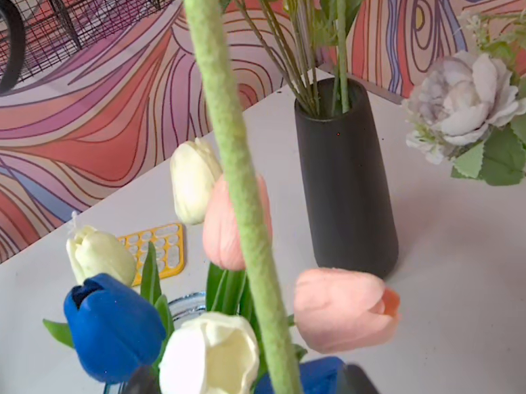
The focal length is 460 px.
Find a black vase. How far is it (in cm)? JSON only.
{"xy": [345, 184], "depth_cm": 44.9}
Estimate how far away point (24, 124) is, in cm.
72.5
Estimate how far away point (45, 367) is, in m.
0.547
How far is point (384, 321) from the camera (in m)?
0.193
